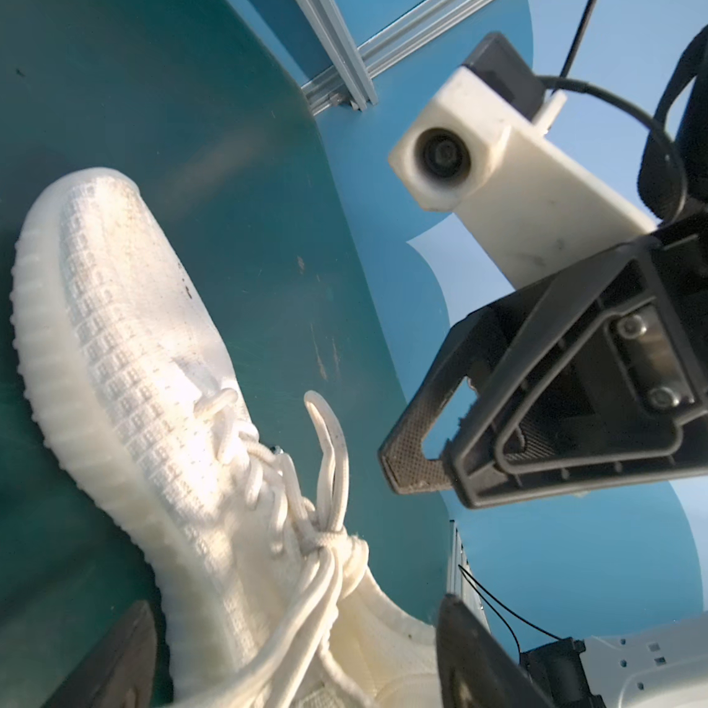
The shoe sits 12.8 cm from the camera.
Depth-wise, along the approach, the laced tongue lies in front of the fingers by 4.2 cm.
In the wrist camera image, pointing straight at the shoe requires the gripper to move down.
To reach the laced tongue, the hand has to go right.
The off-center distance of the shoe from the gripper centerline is 0.2 cm left.
